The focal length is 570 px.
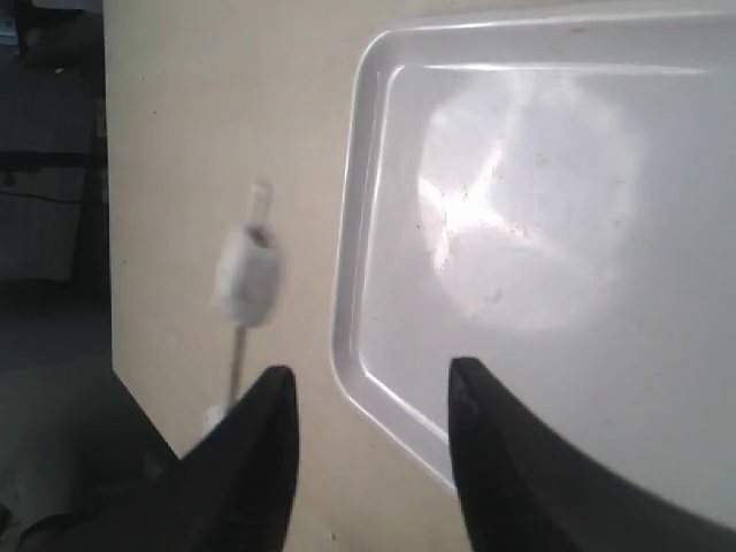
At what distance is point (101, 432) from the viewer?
1.165m

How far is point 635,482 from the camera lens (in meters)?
0.188

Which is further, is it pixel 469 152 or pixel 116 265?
pixel 116 265

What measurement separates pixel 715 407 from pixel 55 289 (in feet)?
5.486

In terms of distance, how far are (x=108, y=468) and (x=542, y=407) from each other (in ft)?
3.799

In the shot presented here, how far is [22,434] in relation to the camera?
3.702 ft

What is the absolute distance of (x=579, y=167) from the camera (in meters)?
0.199

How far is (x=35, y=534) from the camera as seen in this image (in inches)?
41.85

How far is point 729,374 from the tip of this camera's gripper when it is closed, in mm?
111

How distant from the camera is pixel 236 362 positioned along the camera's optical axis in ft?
1.508

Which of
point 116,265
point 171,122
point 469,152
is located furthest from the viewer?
point 116,265

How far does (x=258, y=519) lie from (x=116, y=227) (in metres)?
0.763

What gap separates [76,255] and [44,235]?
102mm

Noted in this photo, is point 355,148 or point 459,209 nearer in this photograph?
point 459,209

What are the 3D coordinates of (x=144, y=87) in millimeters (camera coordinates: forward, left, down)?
(640, 248, -184)

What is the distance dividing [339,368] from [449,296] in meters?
0.097

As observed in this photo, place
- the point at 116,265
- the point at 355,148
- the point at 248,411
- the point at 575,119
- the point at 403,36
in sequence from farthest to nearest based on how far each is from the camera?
the point at 116,265
the point at 355,148
the point at 403,36
the point at 575,119
the point at 248,411

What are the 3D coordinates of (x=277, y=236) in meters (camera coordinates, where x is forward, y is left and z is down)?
(0.390, 0.061, -0.011)

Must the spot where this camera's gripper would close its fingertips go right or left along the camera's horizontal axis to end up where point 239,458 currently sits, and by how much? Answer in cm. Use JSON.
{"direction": "left", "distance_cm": 1.9}

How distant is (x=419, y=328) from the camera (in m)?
0.272

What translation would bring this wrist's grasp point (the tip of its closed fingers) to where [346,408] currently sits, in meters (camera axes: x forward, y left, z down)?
(0.208, 0.013, 0.057)

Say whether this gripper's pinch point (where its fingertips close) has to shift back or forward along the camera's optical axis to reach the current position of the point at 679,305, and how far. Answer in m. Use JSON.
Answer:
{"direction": "forward", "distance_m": 0.054}

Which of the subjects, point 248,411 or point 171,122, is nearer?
point 248,411

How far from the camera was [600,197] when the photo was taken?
0.193 metres

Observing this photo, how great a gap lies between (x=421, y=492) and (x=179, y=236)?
14.89 inches

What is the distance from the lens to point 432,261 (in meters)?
0.261

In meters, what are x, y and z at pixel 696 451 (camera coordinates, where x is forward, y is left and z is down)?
(0.172, -0.099, 0.060)
